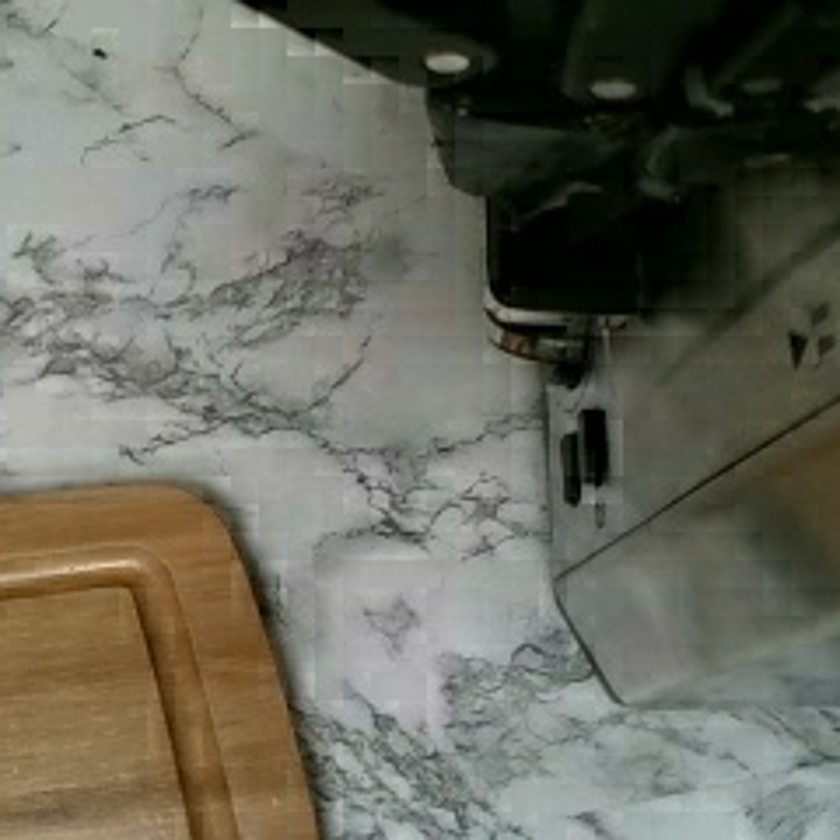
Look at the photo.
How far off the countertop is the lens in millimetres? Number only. 263
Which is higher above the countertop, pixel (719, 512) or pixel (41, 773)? pixel (719, 512)
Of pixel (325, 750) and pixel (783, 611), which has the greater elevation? pixel (783, 611)
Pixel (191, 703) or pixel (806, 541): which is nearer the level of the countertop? pixel (191, 703)
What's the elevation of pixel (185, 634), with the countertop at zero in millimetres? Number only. 16
